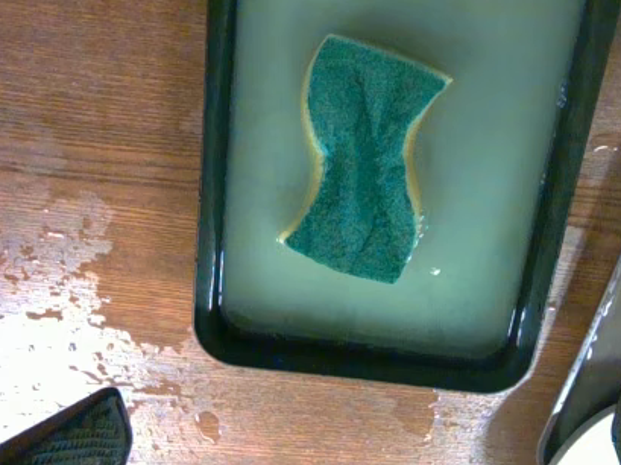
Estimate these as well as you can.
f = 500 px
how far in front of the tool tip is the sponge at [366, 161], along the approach 18.3 centimetres
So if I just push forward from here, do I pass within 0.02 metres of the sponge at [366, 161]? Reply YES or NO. YES
